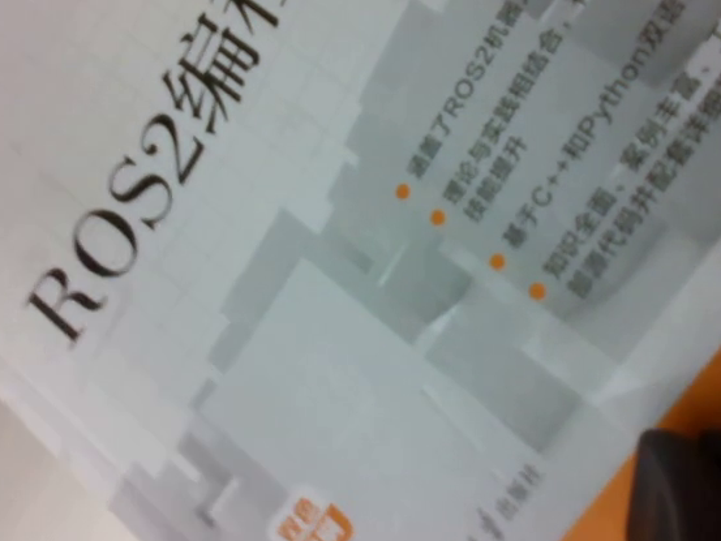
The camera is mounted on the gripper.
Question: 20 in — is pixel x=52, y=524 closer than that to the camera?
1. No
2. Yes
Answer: 2. Yes

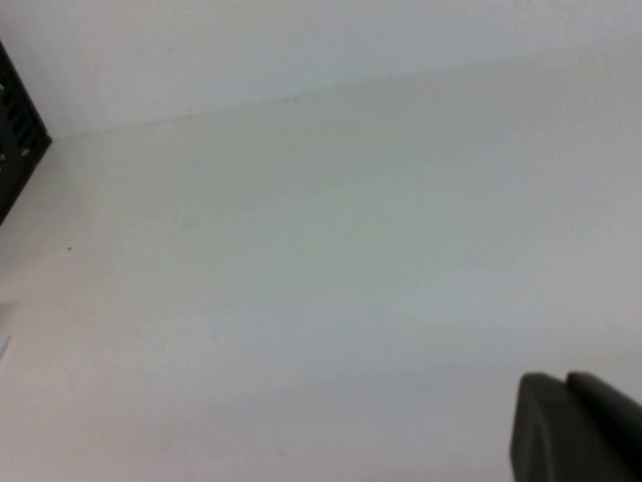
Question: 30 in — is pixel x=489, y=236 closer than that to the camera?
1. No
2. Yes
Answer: 2. Yes

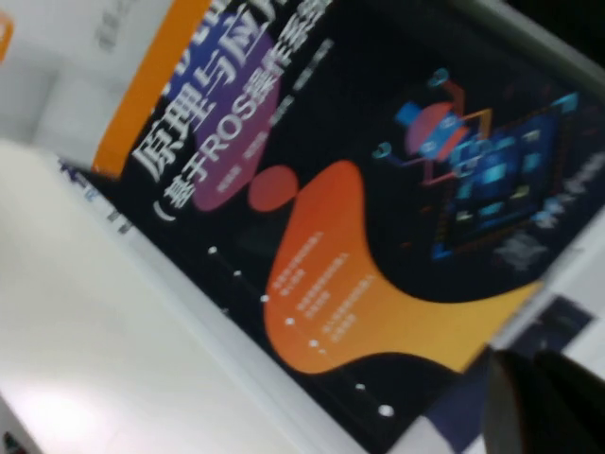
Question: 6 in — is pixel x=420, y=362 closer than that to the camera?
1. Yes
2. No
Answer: 2. No

